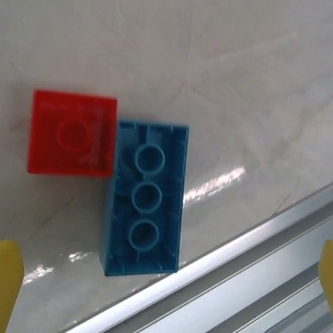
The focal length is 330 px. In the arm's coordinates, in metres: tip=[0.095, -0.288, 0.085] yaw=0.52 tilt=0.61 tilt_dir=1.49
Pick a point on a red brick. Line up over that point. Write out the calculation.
Red brick: pixel (72, 133)
Where the gripper would land: (130, 223)
Error right in the image: about -0.023 m
Error up in the image: about 0.037 m
Image right, in the arm's axes = (cos(yaw), sin(yaw)) = (cos(0.52), sin(0.52)) = (0.868, 0.497)
Image up, in the arm's axes = (-sin(yaw), cos(yaw)) = (-0.497, 0.868)
Move = error right * image right + error up * image up = -0.023 * (0.868, 0.497) + 0.037 * (-0.497, 0.868) = (-0.038, 0.021) m
New position = tip + move = (0.095, -0.288) + (-0.038, 0.021) = (0.057, -0.267) m
Distance to move = sqrt((-0.038)^2 + 0.021^2) = 0.043 m
Lined up before moving (within 0.02 m)? 0.043 >= 0.02, so no
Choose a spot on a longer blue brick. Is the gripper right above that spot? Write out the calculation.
Longer blue brick: pixel (145, 198)
Where the gripper would land: (130, 223)
Error right in the image: about 0.007 m
Error up in the image: about 0.010 m
Image right, in the arm's axes = (cos(yaw), sin(yaw)) = (cos(0.52), sin(0.52)) = (0.868, 0.497)
Image up, in the arm's axes = (-sin(yaw), cos(yaw)) = (-0.497, 0.868)
Move = error right * image right + error up * image up = 0.007 * (0.868, 0.497) + 0.010 * (-0.497, 0.868) = (0.001, 0.012) m
New position = tip + move = (0.095, -0.288) + (0.001, 0.012) = (0.096, -0.276) m
Distance to move = sqrt(0.001^2 + 0.012^2) = 0.012 m
Lined up (within 0.02 m)? 0.012 < 0.02, so yes
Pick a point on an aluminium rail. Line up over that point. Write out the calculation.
Aluminium rail: pixel (306, 241)
Where the gripper would land: (130, 223)
Error right in the image: about 0.110 m
Error up in the image: about -0.025 m
Image right, in the arm's axes = (cos(yaw), sin(yaw)) = (cos(0.52), sin(0.52)) = (0.868, 0.497)
Image up, in the arm's axes = (-sin(yaw), cos(yaw)) = (-0.497, 0.868)
Move = error right * image right + error up * image up = 0.110 * (0.868, 0.497) + (-0.025) * (-0.497, 0.868) = (0.108, 0.033) m
New position = tip + move = (0.095, -0.288) + (0.108, 0.033) = (0.203, -0.255) m
Distance to move = sqrt(0.108^2 + 0.033^2) = 0.113 m
Lined up before moving (within 0.02 m)? 0.113 >= 0.02, so no
